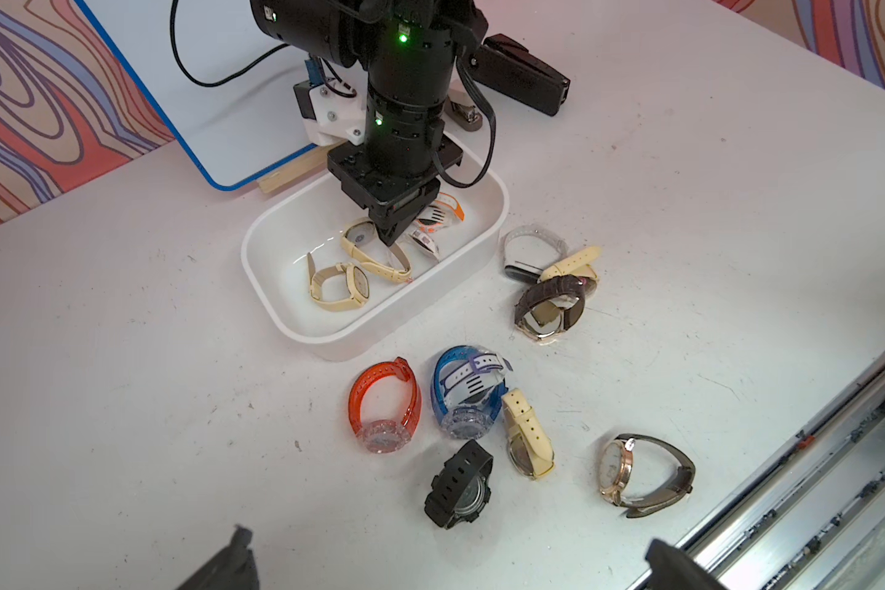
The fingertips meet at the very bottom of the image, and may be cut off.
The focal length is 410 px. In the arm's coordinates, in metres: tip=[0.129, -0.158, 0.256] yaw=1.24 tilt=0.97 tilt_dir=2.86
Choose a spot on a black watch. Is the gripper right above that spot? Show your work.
Black watch: pixel (460, 485)
Spot straight below the gripper: (467, 576)
Gap right in the image ≈ -0.002 m
Gap up in the image ≈ 0.052 m
Image right, in the arm's axes = (cos(yaw), sin(yaw)) = (cos(1.24), sin(1.24)) = (0.325, 0.946)
Image up, in the arm's axes = (-sin(yaw), cos(yaw)) = (-0.946, 0.325)
Move = gap right · image right + gap up · image up = -0.002 · (0.325, 0.946) + 0.052 · (-0.946, 0.325) = (-0.050, 0.015) m
Target = tip + move = (0.129, -0.158) + (-0.050, 0.015) = (0.079, -0.143) m
Length of the move = √((-0.050)² + 0.015²) = 0.052 m
Lined up (within 0.02 m)? 0.052 ≥ 0.02, so no
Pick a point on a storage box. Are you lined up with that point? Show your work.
Storage box: pixel (364, 342)
Spot straight below the gripper: (467, 576)
Gap right in the image ≈ -0.091 m
Gap up in the image ≈ 0.179 m
Image right, in the arm's axes = (cos(yaw), sin(yaw)) = (cos(1.24), sin(1.24)) = (0.325, 0.946)
Image up, in the arm's axes = (-sin(yaw), cos(yaw)) = (-0.946, 0.325)
Move = gap right · image right + gap up · image up = -0.091 · (0.325, 0.946) + 0.179 · (-0.946, 0.325) = (-0.199, -0.028) m
Target = tip + move = (0.129, -0.158) + (-0.199, -0.028) = (-0.070, -0.186) m
Length of the move = √((-0.199)² + (-0.028)²) = 0.201 m
Lined up (within 0.02 m)? 0.201 ≥ 0.02, so no
